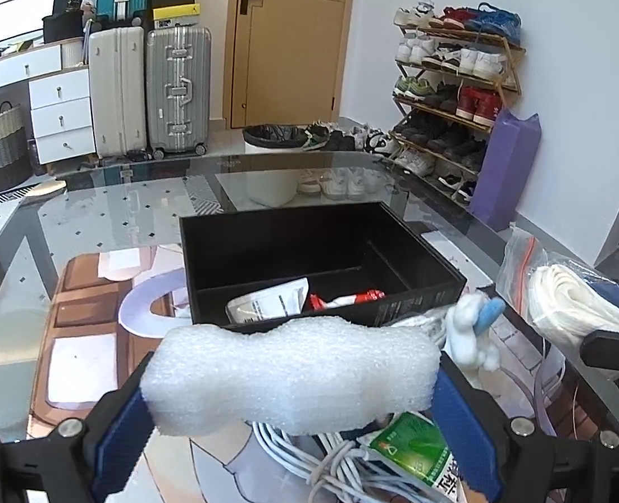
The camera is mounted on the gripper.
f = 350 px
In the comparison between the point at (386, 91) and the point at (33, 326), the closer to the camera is the point at (33, 326).
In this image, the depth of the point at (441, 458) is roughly 14.6 centimeters.
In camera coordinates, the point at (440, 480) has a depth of 13.5 centimeters.
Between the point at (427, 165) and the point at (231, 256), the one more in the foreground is the point at (231, 256).
